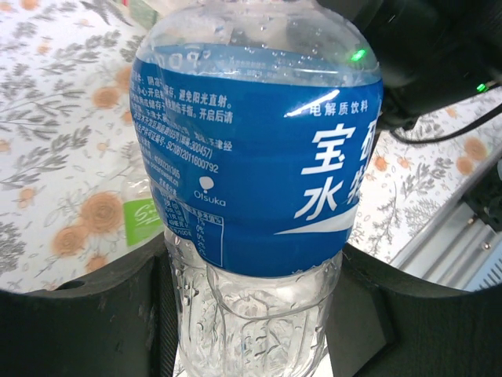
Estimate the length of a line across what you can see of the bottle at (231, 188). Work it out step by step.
Real size ≈ 5.2 cm
Endpoints: (152, 188), (358, 188)
Size in pixels = 358 - 152 = 206 px
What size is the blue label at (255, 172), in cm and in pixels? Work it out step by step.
Real size ≈ 5.3 cm
Endpoints: (145, 162), (360, 183)
Size in pixels = √((360 - 145)² + (183 - 162)²) = 216 px
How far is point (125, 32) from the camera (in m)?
0.403
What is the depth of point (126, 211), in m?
0.285
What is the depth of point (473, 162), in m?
0.461
